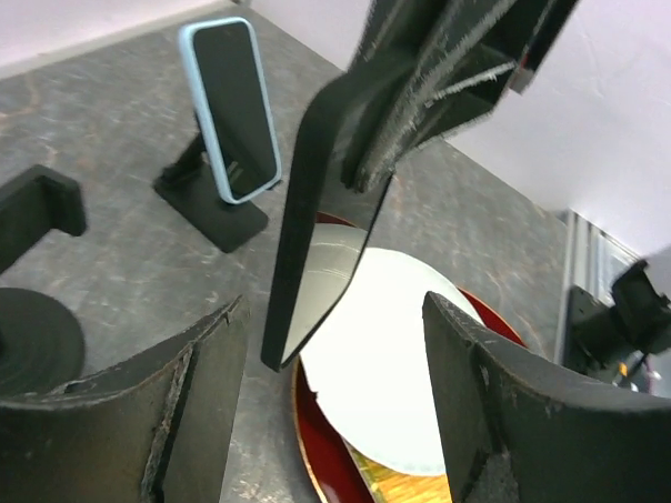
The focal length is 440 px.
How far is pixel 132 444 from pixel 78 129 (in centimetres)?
49.5

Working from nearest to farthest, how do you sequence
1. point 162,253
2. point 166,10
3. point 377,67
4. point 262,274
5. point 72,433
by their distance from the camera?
point 72,433 → point 377,67 → point 162,253 → point 262,274 → point 166,10

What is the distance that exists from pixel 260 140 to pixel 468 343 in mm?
354

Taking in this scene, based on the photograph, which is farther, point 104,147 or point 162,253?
point 104,147

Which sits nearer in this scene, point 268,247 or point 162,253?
point 162,253

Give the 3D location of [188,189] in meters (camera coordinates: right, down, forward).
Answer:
(-0.157, -0.066, 0.464)

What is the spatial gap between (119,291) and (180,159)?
0.484 ft

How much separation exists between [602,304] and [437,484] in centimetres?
43.5

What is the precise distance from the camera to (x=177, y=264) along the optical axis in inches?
16.41

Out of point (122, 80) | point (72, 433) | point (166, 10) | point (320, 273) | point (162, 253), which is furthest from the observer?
point (166, 10)

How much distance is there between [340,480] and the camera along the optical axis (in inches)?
13.45

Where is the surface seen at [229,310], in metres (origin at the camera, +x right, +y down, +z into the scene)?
(-0.030, 0.016, 0.122)

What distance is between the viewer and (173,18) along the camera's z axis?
0.665 metres

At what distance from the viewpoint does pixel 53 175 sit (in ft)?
0.659

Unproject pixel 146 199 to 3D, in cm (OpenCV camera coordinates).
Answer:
(-19.4, -5.4, 44.6)

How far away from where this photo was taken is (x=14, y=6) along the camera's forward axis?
1.536ft

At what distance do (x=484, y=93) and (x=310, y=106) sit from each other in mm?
97

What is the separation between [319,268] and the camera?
17.6 cm

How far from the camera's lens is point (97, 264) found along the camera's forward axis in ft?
1.265

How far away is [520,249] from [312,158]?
60.9 cm

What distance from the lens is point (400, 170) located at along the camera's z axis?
2.147 ft

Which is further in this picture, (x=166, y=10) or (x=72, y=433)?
(x=166, y=10)

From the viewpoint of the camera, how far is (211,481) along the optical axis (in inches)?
4.16
